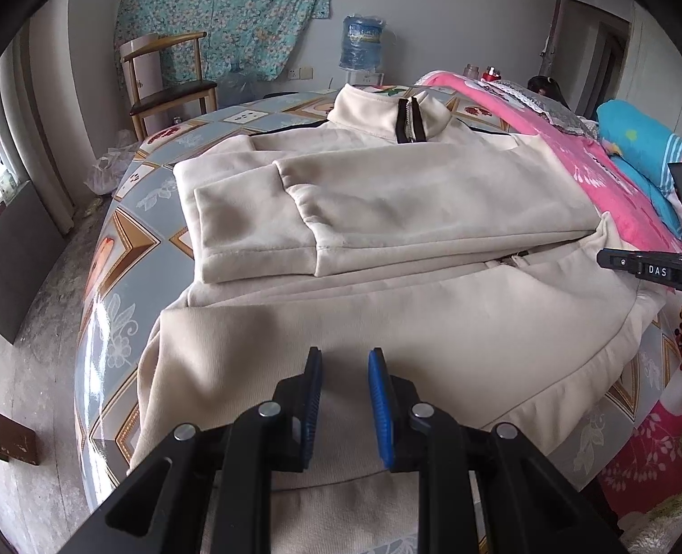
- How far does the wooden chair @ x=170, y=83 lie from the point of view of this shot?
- 115.5 cm
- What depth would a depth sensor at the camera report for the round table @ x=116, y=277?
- 16.0 cm
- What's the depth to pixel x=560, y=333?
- 13.1 cm
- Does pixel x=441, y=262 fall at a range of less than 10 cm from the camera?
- nope
